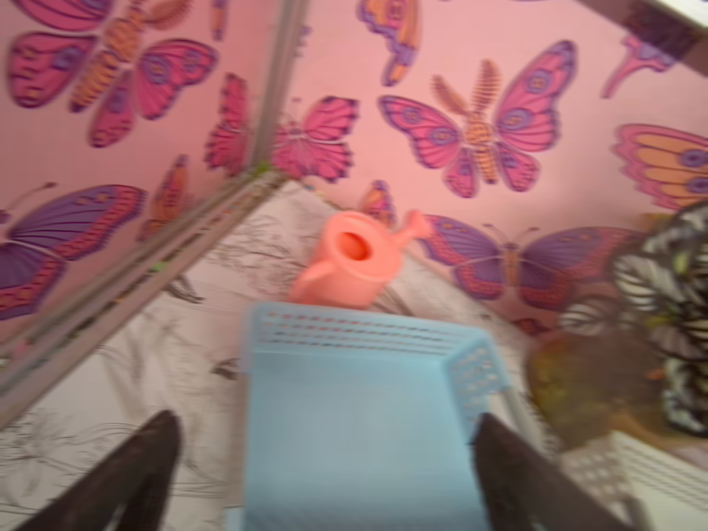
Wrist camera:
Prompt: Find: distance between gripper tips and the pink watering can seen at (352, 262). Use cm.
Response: ~21.6 centimetres

